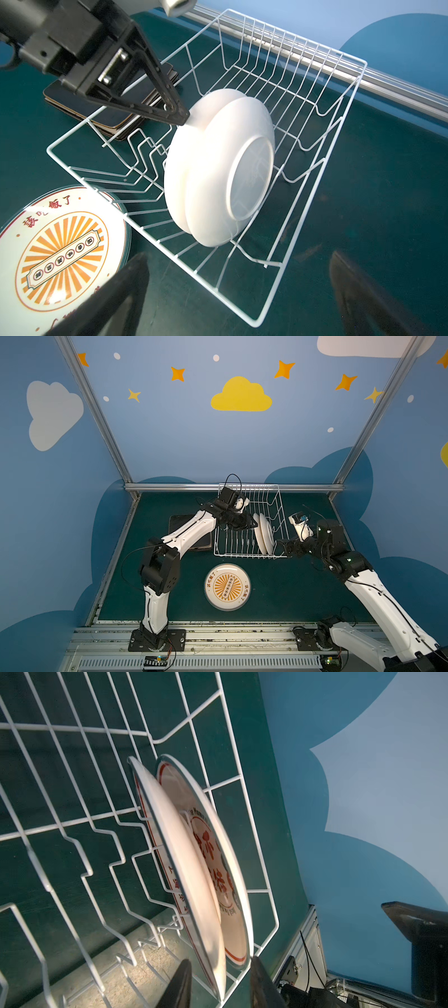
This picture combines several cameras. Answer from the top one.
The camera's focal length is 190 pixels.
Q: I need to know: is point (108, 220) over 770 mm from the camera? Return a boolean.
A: False
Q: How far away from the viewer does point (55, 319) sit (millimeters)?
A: Around 279 mm
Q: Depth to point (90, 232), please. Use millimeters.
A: Around 326 mm
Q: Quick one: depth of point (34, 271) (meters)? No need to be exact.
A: Around 0.30 m
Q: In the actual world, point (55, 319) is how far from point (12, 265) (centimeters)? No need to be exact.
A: Around 11 cm
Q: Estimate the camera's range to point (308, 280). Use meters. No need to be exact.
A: Around 0.30 m
